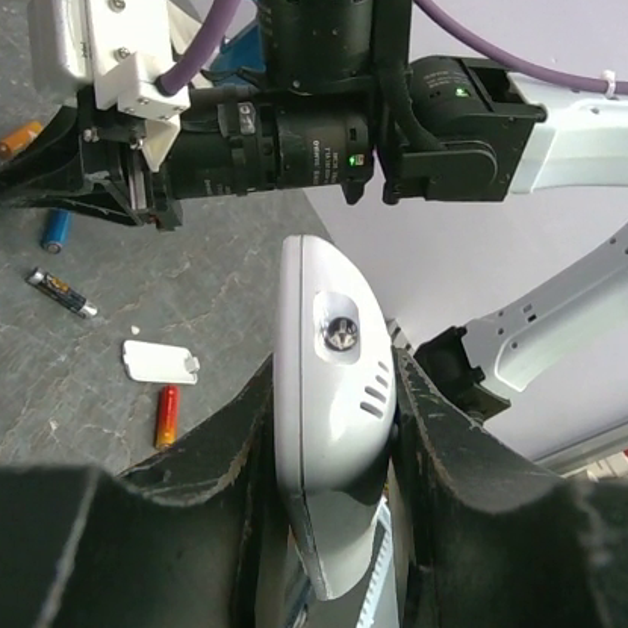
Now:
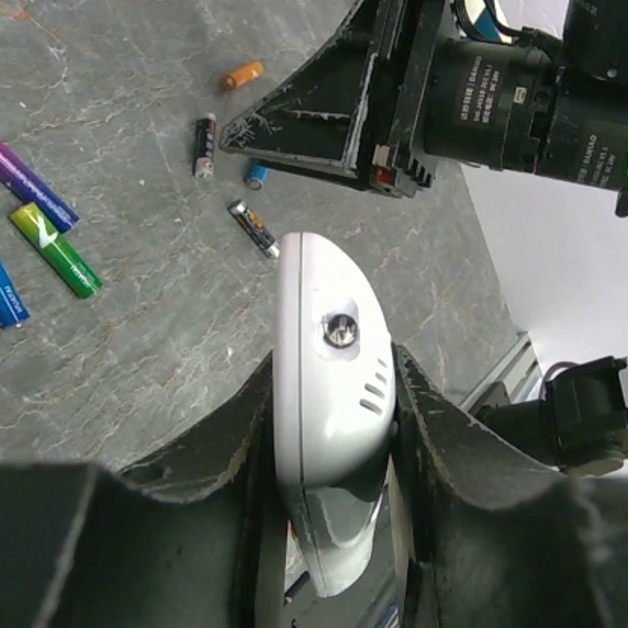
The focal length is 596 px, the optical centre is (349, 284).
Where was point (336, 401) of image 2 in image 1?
moved
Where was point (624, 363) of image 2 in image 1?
[464, 330]
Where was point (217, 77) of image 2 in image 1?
out of view
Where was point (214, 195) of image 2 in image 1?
[6, 270]
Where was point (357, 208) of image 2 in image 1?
[183, 242]
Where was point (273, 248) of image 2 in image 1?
[86, 308]
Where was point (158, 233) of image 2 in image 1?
out of view
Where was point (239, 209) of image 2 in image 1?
[38, 277]
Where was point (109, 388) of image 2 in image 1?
out of view
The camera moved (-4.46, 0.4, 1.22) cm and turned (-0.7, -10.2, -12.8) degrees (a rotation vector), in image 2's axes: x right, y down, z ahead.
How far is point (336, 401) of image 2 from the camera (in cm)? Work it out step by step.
Match in image 1: it moved, so can't triangulate
Depth by eye: about 8.5 cm
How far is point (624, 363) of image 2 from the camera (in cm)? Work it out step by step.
Match in image 1: (464, 330)
Lens distortion: small
Without the rotation = (464, 330) rotated by (0.7, 10.2, 12.8) degrees = (565, 363)
Disparity in x = 565 - 624 = -59 px
Pixels from centre = 565 - 349 = 216 px
Depth = (focal length * move right - pixels from centre * move ahead) / disparity = (596 * (-4.46) - 216 * 1.22) / (-59) = (-2658.16 - 263.52) / (-59) = -2921.68 / (-59) = 49.5 cm
